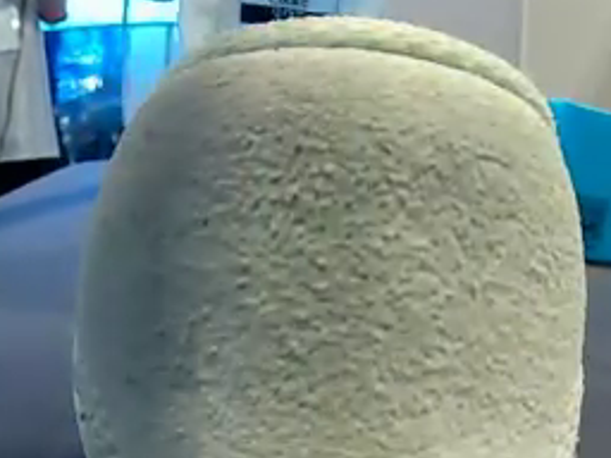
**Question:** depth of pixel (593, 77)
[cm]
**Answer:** 177.6

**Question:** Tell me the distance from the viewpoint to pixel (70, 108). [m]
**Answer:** 2.041

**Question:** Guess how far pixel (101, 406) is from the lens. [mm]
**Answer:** 58

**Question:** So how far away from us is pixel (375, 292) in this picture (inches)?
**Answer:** 2.2

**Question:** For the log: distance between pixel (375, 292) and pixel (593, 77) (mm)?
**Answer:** 2183

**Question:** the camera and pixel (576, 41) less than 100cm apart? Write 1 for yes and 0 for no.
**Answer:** 0

